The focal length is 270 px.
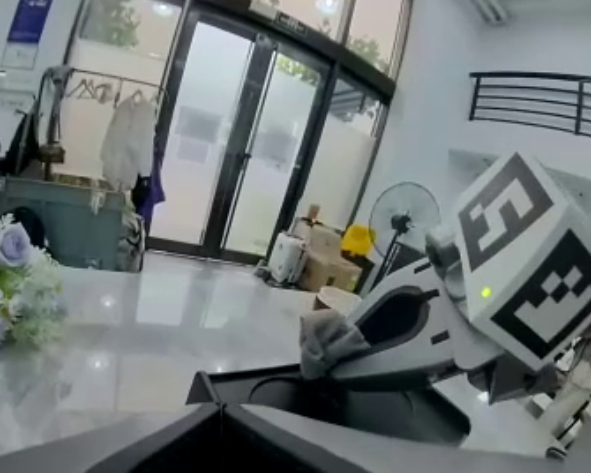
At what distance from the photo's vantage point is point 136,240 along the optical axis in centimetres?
198.5

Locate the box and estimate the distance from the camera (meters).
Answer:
[399, 415], 0.219 meters

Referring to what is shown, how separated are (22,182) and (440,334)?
2.249 meters

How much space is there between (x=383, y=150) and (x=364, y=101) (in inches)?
26.15

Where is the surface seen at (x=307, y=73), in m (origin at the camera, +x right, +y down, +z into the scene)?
(0.205, -1.815, 2.881)

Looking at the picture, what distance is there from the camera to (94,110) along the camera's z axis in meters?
1.781

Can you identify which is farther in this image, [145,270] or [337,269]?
[337,269]

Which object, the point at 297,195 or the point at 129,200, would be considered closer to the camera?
the point at 129,200

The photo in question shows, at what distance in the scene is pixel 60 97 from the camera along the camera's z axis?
5.057ft

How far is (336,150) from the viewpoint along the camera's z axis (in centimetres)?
332.2

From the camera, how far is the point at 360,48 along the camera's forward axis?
3147 mm

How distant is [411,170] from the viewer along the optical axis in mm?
3487

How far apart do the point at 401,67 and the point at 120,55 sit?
134.59 inches

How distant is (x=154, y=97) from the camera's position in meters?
2.016

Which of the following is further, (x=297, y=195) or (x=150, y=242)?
(x=297, y=195)

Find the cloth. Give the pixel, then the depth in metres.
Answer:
(332,337), 0.198 metres

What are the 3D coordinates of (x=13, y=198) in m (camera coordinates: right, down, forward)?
(-1.887, -0.353, 1.206)

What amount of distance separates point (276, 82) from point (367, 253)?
2.142 m

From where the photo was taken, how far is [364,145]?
3539 mm
